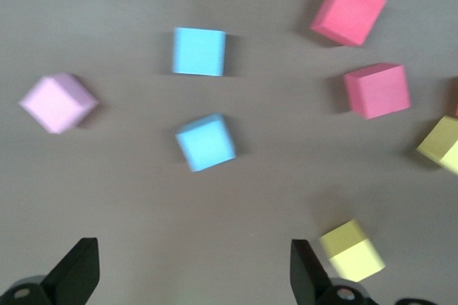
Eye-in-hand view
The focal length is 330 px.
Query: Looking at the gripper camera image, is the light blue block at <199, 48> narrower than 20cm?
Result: Yes
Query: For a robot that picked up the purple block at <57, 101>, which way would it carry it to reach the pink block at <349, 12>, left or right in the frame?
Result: right
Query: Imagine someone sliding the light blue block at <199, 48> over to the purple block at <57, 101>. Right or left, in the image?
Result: left
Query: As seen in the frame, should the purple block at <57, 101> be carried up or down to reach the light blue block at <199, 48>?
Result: up
